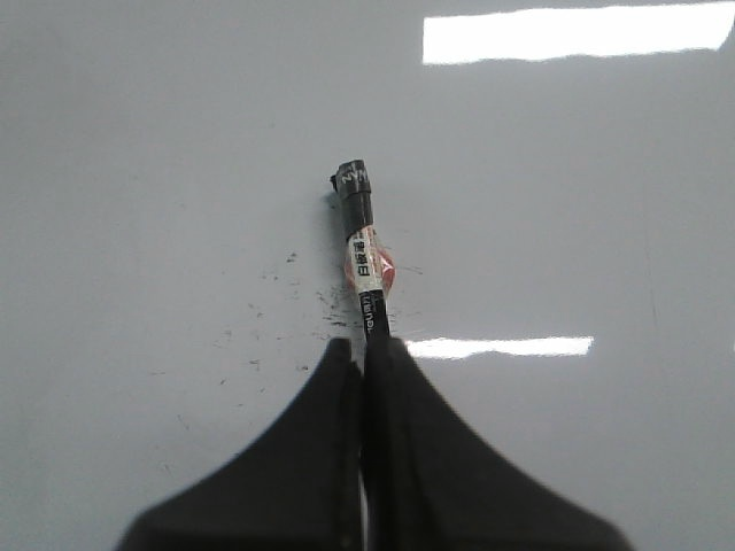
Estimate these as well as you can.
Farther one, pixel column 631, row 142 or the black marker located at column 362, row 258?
Pixel column 631, row 142

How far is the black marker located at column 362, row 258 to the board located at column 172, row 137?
15.4 cm

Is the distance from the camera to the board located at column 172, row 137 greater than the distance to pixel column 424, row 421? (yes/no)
Yes

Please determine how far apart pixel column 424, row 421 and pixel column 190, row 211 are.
29.9 cm

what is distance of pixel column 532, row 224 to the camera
35.5 cm

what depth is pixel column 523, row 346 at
33.6 cm

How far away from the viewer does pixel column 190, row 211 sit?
35.5 cm

